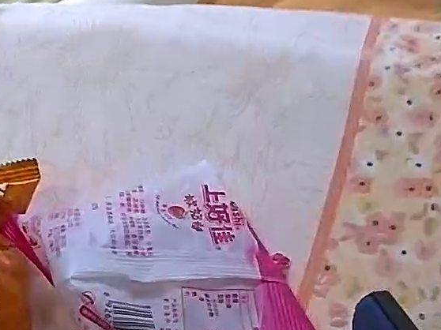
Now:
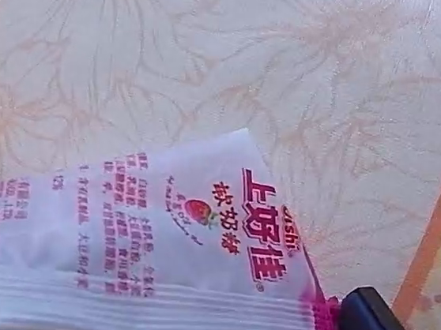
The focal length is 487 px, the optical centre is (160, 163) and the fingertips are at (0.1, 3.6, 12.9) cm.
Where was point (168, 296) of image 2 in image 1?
[162, 256]
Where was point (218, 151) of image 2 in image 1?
[186, 176]
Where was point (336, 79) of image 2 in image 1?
[255, 115]
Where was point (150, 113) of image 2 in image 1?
[143, 161]
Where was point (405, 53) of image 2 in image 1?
[298, 87]
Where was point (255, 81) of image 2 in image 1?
[205, 128]
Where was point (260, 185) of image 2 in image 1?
[214, 191]
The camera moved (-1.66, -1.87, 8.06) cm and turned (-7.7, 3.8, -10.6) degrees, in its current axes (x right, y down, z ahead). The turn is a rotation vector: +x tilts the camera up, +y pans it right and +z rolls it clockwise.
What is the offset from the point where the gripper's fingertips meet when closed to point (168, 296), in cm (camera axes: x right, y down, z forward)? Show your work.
Same point in image 1: (162, 256)
Lens distortion: small
Corrected for the turn = (162, 256) rotated by (7.7, -3.8, 10.6) degrees = (119, 186)
Parallax in y = 186 − 296 = -110 px
Pixels from centre = 186 − 163 = 23 px
Depth = (focal length × move down − pixels from centre × move ahead) / parallax = (487 × (-1.87) − 23 × 8.06) / (-110) = (-910.69 − 185.38) / (-110) = -1096.07 / (-110) = 10.0 cm
Right of the camera = (x − centre x) × depth / focal length = (168 − 160) × 10.0 / 487 = 0.2 cm
Down from the camera = (y − centre y) × depth / focal length = (296 − 163) × 10.0 / 487 = 2.7 cm
From the fingertips = (right, down, depth) − fingertips = (0.2, 2.7, 10.0) − (0.1, 3.6, 12.9) = (0.1, -0.9, -2.9) cm
Between the fingers? maybe
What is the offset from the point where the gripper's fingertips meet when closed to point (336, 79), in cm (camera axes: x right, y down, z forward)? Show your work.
Same point in image 1: (255, 115)
Lens distortion: too large to triangulate
Depth by eye ≈ 13.3 cm
Right of the camera ≈ 5.1 cm
Down from the camera ≈ -2.5 cm
From the fingertips = (right, down, depth) − fingertips = (5.1, -2.5, 13.3) − (0.1, 3.6, 12.9) = (5.0, -6.1, 0.4) cm
Between the fingers? no
